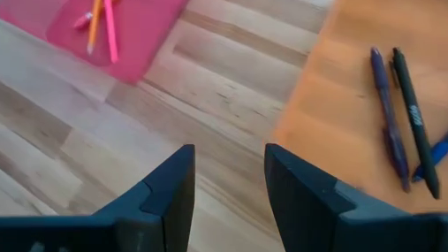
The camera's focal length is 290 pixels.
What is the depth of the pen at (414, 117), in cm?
27.0
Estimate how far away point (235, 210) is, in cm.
28.4
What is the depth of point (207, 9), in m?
0.35
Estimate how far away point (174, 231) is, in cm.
6.7
